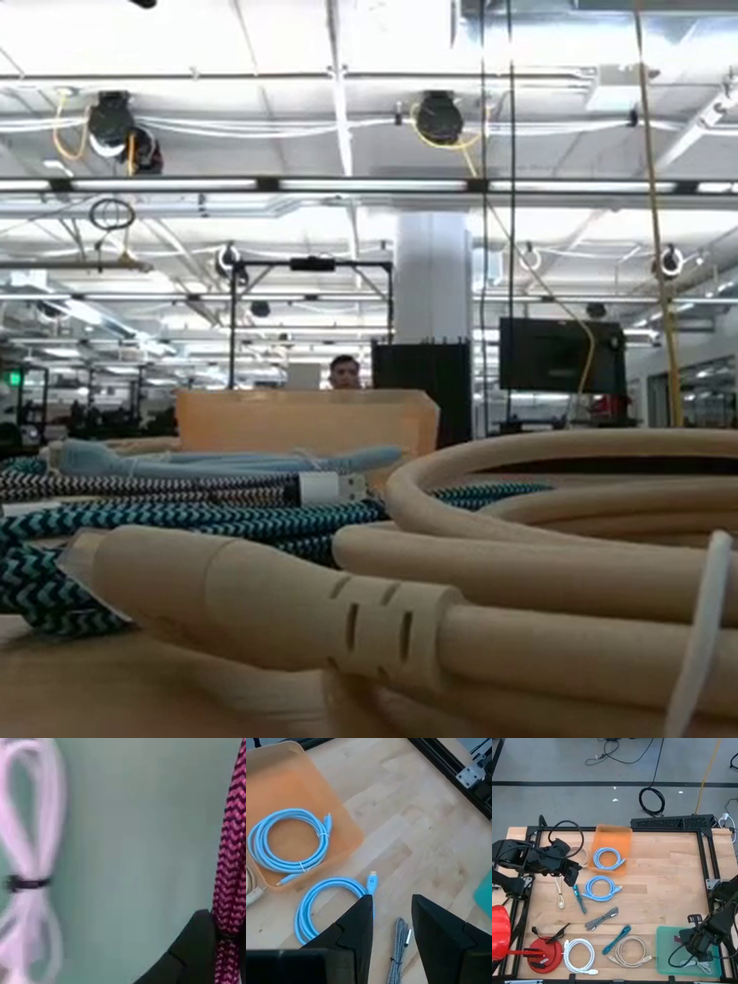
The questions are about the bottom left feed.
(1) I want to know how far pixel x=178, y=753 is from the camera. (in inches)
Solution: ~5.0 inches
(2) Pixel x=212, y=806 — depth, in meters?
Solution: ~0.128 meters
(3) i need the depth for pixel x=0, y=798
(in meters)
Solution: ~0.142 meters
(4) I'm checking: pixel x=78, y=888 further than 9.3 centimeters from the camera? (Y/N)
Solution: Y
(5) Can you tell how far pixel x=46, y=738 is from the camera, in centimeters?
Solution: ~13.7 centimeters
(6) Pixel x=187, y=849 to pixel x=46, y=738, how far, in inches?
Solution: ~2.7 inches
